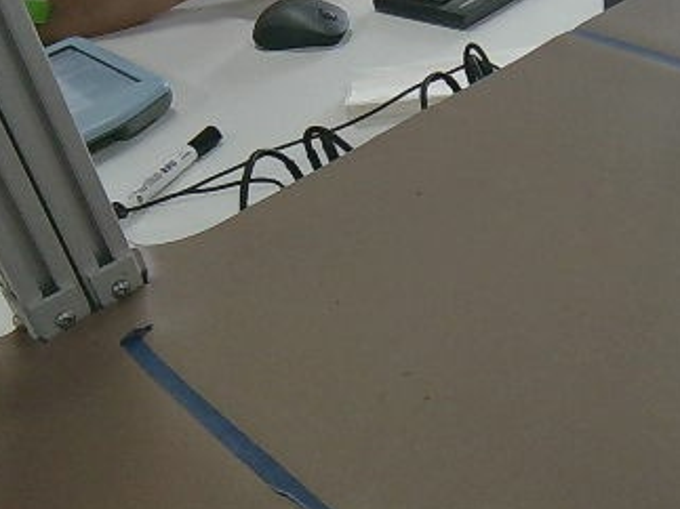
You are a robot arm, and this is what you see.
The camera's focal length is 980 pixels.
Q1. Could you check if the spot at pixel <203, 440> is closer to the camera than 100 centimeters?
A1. Yep.

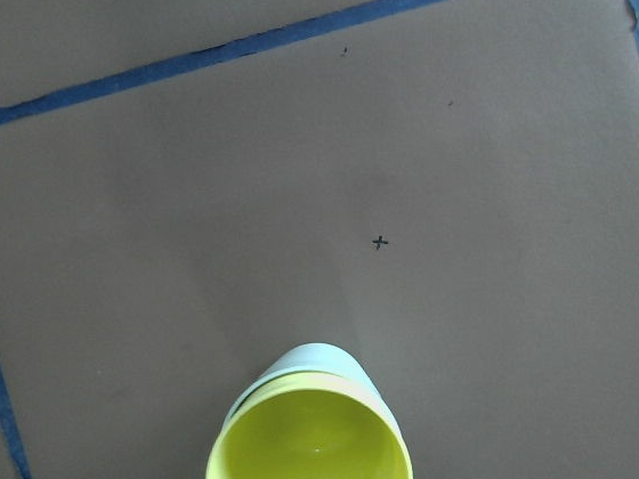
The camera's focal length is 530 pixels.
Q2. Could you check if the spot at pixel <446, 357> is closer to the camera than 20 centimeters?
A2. Nope.

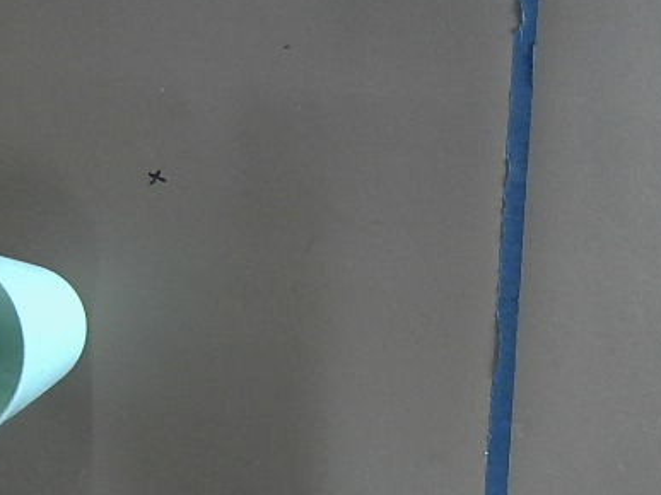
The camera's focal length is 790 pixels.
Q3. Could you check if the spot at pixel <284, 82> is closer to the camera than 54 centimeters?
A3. Yep.

